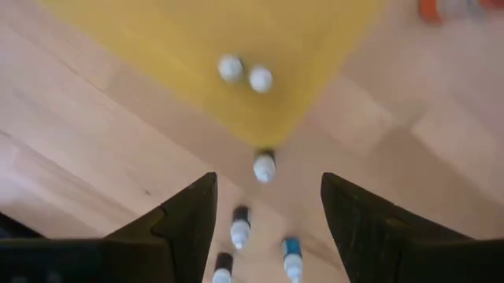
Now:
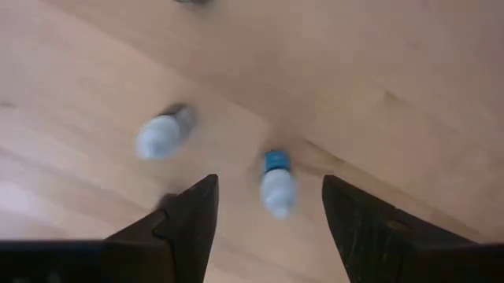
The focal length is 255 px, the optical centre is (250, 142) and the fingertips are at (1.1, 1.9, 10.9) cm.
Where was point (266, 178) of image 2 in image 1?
[287, 258]
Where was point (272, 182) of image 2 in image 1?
[290, 262]
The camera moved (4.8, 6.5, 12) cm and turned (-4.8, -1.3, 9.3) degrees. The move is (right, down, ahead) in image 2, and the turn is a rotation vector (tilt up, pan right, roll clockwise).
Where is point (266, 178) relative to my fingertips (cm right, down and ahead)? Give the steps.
Same point in image 1: (287, 258)
Lens distortion: small
Without the rotation = (287, 258) rotated by (4.8, 1.3, -9.3) degrees = (308, 226)
Parallax in y = 226 - 178 = 48 px
Pixels from centre = 226 - 142 = 84 px
Depth = (focal length * move down - pixels from centre * move ahead) / parallax = (255 * 6.5 - 84 * 12) / 48 = (1657.5 - 1008) / 48 = 649.5 / 48 = 13.5 cm
Right of the camera = (x - centre x) * depth / focal length = (266 - 250) * 13.5 / 255 = 0.8 cm
Down from the camera = (y - centre y) * depth / focal length = (178 - 142) * 13.5 / 255 = 1.9 cm
Offset = (right, down, depth) - fingertips = (0.8, 1.9, 13.5) - (1.1, 1.9, 10.9) = (-0.3, 0.0, 2.6) cm
If I closed now, would that point be between the fingertips? no
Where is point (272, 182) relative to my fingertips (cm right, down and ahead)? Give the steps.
Same point in image 1: (290, 262)
Lens distortion: small
Without the rotation = (290, 262) rotated by (4.8, 1.3, -9.3) degrees = (311, 229)
Parallax in y = 229 - 182 = 47 px
Pixels from centre = 229 - 142 = 87 px
Depth = (focal length * move down - pixels from centre * move ahead) / parallax = (255 * 6.5 - 87 * 12) / 47 = (1657.5 - 1044) / 47 = 613.5 / 47 = 13.1 cm
Right of the camera = (x - centre x) * depth / focal length = (272 - 250) * 13.1 / 255 = 1.1 cm
Down from the camera = (y - centre y) * depth / focal length = (182 - 142) * 13.1 / 255 = 2.1 cm
Offset = (right, down, depth) - fingertips = (1.1, 2.1, 13.1) - (1.1, 1.9, 10.9) = (0.0, 0.2, 2.2) cm
If I closed now, would that point be between the fingertips? no
